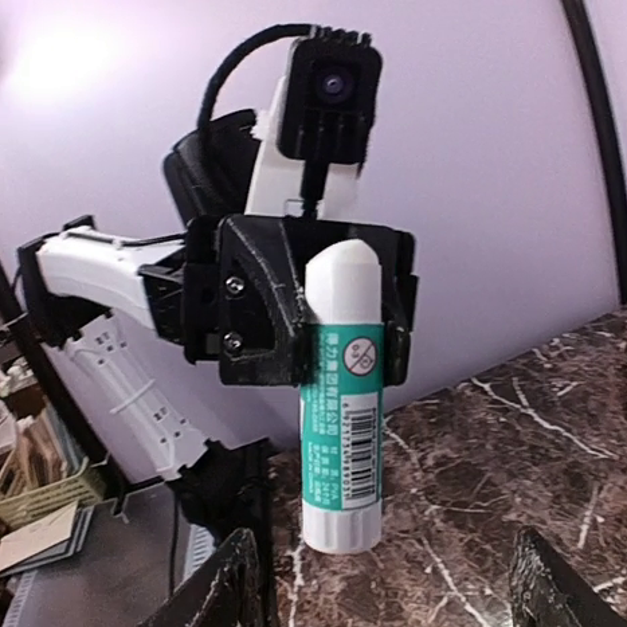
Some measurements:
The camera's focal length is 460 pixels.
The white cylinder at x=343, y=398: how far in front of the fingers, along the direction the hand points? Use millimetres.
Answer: 34 millimetres
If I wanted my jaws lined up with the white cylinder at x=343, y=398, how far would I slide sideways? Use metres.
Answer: 0.010 metres left
